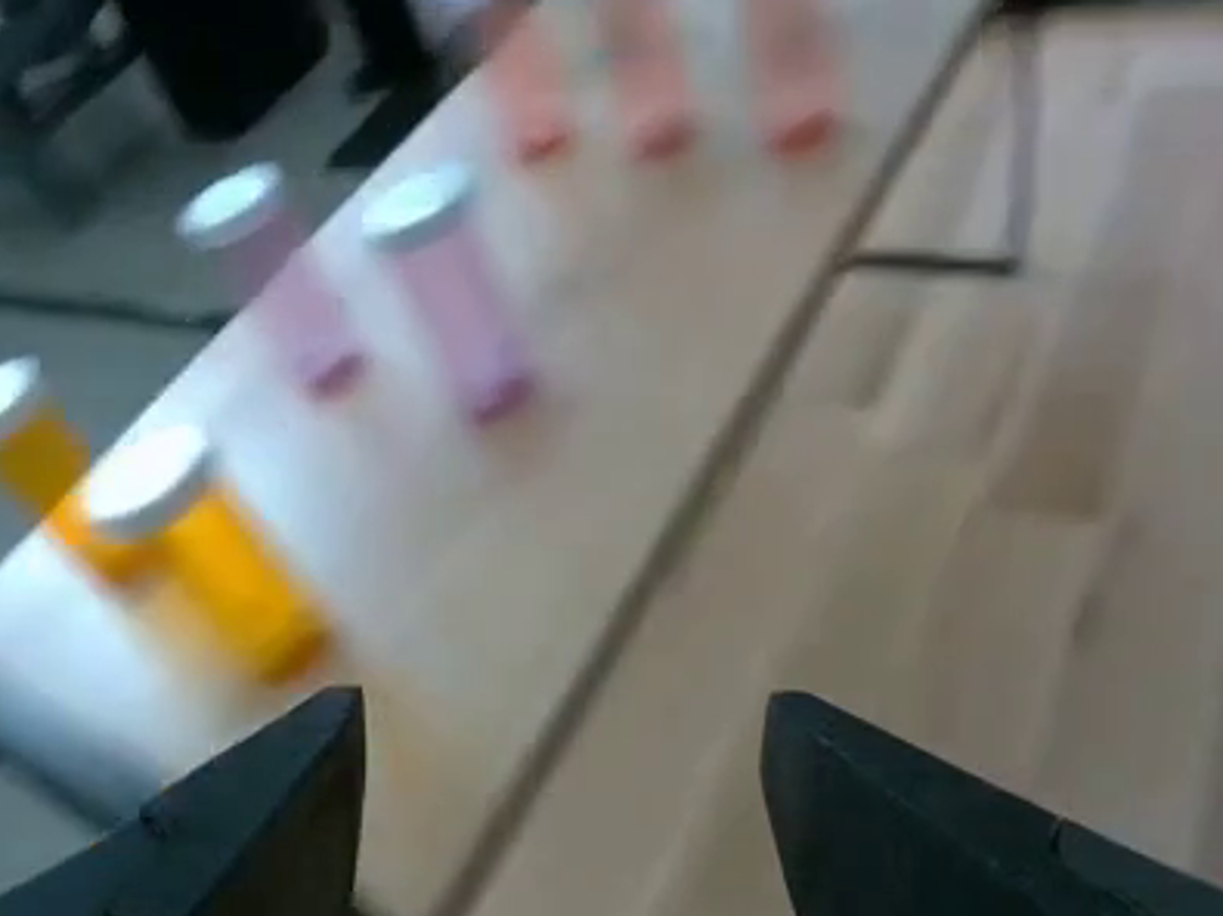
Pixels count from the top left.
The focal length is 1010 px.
### Which way in the image should the white-capped pink bottle at (791, 51) be dragged so it ends up nearer the white cap at (147, 481), right or left?
left

### If this photo were printed on thin paper, held up to a light and viewed from the back, on which side would the white cap at (147, 481) be: right or left?
right

### Counting pixel rows from the top of the image, which of the white cap at (147, 481) or the white-capped pink bottle at (791, 51) has the higher row index?
the white cap

